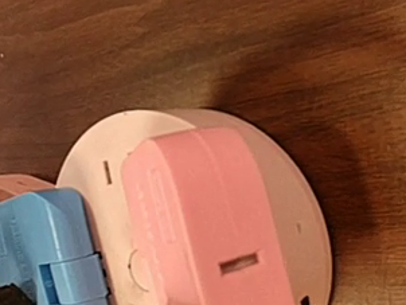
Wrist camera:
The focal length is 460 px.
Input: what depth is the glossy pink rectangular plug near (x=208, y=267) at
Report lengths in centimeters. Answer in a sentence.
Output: The glossy pink rectangular plug near (x=208, y=267) has a depth from the camera of 7.7 centimeters.
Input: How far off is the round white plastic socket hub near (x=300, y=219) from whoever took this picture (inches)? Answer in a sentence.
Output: The camera is separated from the round white plastic socket hub near (x=300, y=219) by 4.9 inches.
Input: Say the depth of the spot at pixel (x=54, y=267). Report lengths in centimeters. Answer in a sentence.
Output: From the viewpoint of this photo, the spot at pixel (x=54, y=267) is 14.1 centimeters away.
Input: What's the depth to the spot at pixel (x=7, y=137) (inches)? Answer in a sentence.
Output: From where the picture was taken, the spot at pixel (x=7, y=137) is about 9.5 inches away.
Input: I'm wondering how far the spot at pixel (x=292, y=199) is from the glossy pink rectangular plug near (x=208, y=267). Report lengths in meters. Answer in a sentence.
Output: Measured in 3D, the distance from the glossy pink rectangular plug near (x=208, y=267) to the spot at pixel (x=292, y=199) is 0.053 meters.
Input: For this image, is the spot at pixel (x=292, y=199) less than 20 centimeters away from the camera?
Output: Yes.
